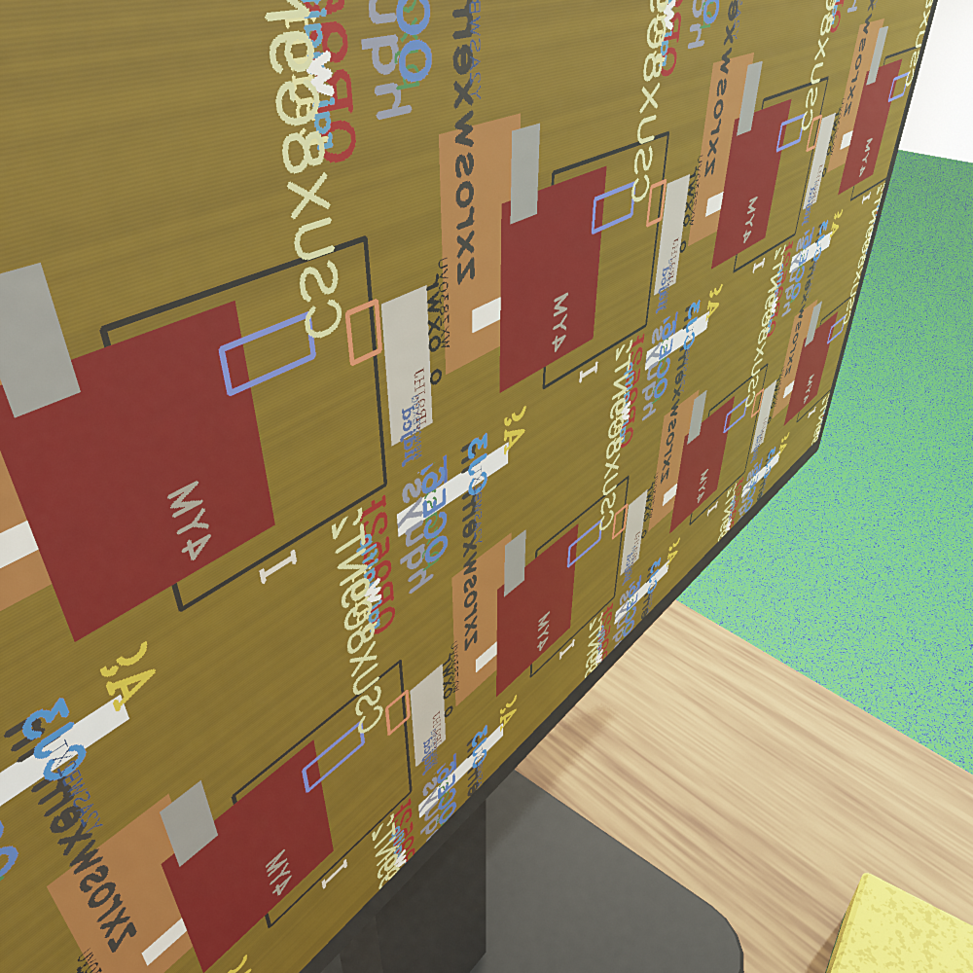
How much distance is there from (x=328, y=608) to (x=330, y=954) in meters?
0.120

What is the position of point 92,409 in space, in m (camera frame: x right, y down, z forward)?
(-0.055, -0.011, 0.118)

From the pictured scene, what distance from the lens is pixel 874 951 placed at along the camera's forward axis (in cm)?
33.9

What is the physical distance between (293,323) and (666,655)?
1.405 feet

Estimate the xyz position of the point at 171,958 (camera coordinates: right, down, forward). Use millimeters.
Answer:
(-66, 100, 178)

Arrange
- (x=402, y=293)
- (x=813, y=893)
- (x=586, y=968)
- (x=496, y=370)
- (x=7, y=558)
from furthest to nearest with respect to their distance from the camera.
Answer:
(x=813, y=893) > (x=586, y=968) > (x=496, y=370) > (x=402, y=293) > (x=7, y=558)

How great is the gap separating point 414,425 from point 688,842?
329 millimetres

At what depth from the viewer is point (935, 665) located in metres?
1.391

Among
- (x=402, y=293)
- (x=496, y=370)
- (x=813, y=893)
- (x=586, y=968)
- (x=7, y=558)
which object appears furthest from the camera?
(x=813, y=893)

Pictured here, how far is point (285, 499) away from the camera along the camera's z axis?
0.154m

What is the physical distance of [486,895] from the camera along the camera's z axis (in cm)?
38.6

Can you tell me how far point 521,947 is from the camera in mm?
367

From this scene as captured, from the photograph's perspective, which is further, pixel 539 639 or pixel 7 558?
pixel 539 639

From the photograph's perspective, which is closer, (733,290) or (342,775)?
(342,775)

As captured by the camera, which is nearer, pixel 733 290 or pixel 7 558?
pixel 7 558

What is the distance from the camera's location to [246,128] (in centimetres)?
12.0

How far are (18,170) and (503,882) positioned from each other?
37.1 cm

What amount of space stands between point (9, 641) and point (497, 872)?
325 millimetres

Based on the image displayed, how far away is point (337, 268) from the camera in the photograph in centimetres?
14.3

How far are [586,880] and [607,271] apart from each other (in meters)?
0.297

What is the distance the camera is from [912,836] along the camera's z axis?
42.1cm

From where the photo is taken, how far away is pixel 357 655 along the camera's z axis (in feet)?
0.623

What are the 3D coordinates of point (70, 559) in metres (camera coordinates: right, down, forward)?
(-0.061, 0.011, 0.124)
